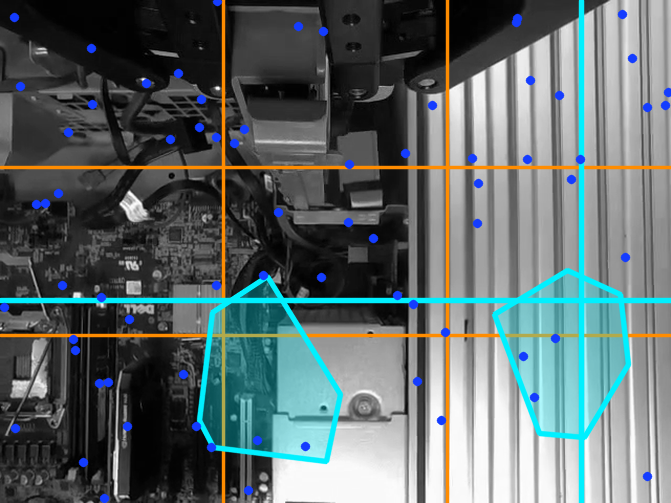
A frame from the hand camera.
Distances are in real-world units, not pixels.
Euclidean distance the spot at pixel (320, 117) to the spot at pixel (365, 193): 10.6 centimeters.
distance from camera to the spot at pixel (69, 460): 33.5 centimeters.
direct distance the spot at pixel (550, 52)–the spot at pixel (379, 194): 28.3 centimeters.
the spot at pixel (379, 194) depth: 20.9 centimeters.
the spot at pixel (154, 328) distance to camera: 34.8 centimeters.
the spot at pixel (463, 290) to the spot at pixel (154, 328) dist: 26.9 centimeters.
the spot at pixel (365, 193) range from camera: 21.1 centimeters.
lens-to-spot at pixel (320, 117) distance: 10.7 centimeters.
